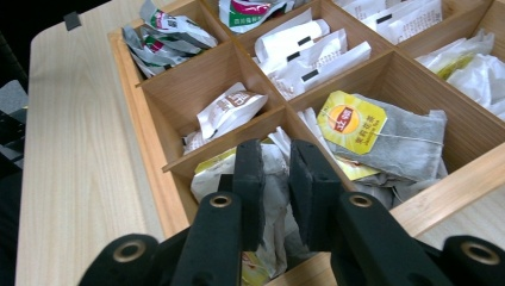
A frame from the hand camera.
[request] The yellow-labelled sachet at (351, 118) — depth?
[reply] Roughly 0.137 m.
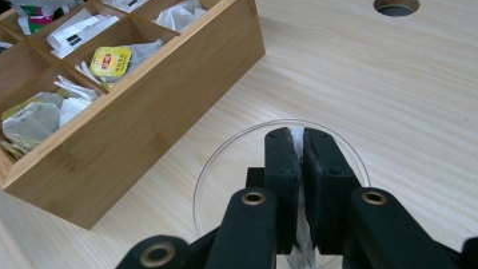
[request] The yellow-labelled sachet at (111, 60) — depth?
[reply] Roughly 0.241 m.
